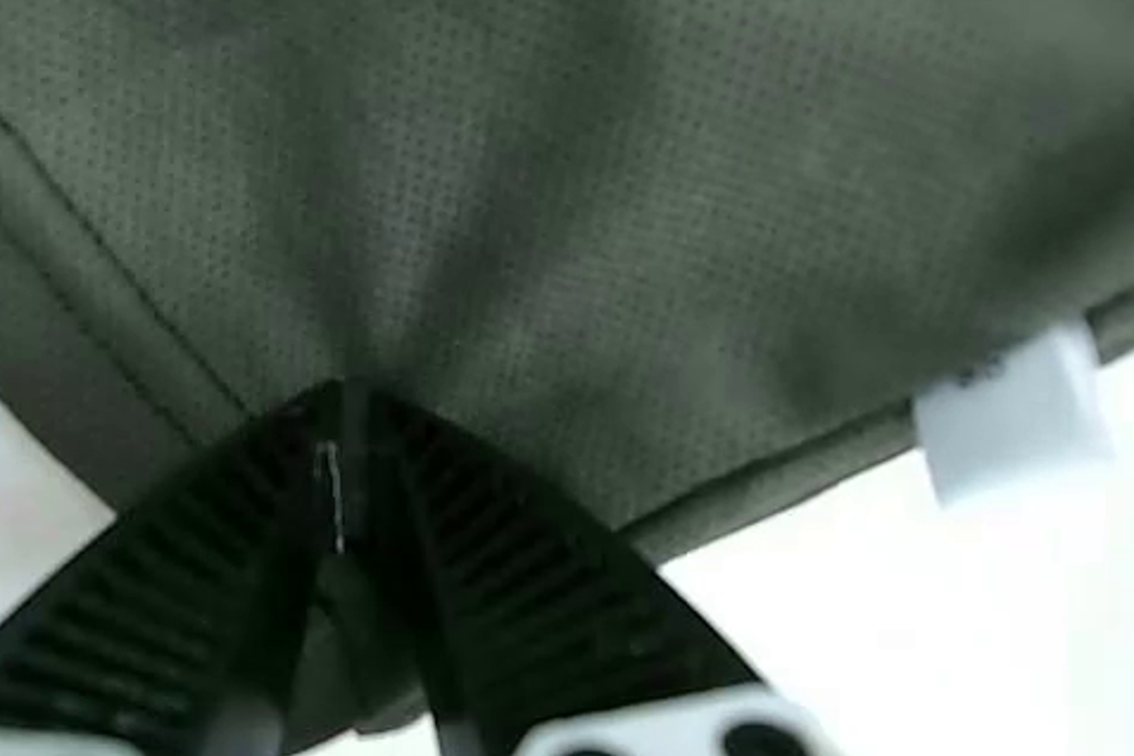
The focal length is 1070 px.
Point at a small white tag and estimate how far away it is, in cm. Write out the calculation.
Pixel: (1013, 414)
Edge pixels: (995, 359), (1033, 474)
Size in the image = √((1033 - 995)² + (474 - 359)²) = 121 px
True size ≈ 1.3 cm
Distance from the camera = focal length × true size / size in the image = 1070 × 1.3 / 121 = 11.5 cm
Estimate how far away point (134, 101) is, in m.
0.115
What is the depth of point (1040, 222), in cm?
11.5
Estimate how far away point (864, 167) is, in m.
0.114
